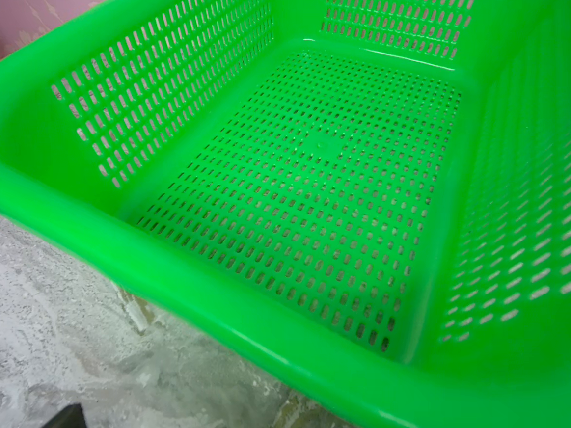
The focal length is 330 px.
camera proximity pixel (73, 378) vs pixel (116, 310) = pixel (73, 378)
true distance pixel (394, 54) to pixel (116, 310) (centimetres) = 34
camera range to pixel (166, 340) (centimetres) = 17
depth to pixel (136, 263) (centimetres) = 8
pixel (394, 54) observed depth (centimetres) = 36
